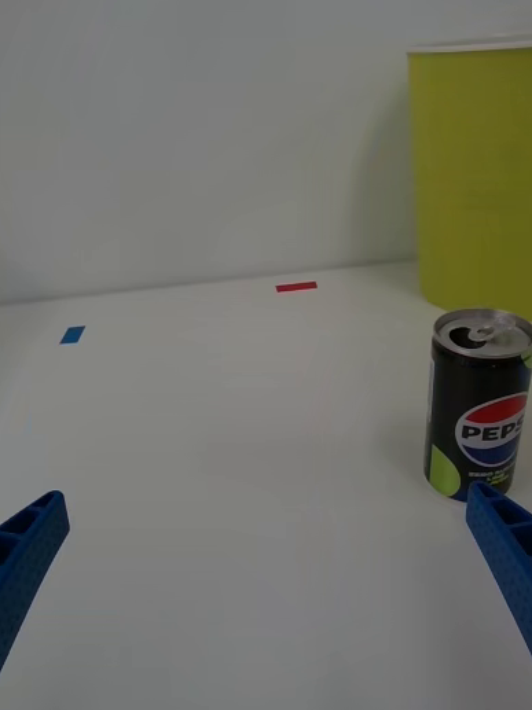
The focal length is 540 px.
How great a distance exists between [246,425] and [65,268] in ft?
1.196

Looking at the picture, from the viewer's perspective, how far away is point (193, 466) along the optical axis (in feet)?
1.226

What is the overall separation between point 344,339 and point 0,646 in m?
0.423

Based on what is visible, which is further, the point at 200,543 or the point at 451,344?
the point at 200,543

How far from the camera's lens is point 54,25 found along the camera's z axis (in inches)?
20.03

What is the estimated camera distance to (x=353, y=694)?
226 mm

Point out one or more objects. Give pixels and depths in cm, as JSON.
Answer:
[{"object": "can", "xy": [484, 408], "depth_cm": 27.8}, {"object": "light green bin", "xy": [507, 183], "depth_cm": 42.9}]

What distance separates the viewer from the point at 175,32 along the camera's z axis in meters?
0.515

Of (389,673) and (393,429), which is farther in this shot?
(393,429)

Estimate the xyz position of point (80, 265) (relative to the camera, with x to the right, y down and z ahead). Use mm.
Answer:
(-222, -107, 646)

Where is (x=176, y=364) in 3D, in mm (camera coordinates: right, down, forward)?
(-82, 9, 499)

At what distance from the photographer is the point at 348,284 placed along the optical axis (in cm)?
61.1

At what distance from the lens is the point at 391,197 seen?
610mm

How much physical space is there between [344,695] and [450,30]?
1.872 feet

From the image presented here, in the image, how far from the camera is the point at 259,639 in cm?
25.3

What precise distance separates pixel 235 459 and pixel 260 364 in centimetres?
12.6

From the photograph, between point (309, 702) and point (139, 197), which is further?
point (139, 197)

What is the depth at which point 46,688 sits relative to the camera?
0.243 metres
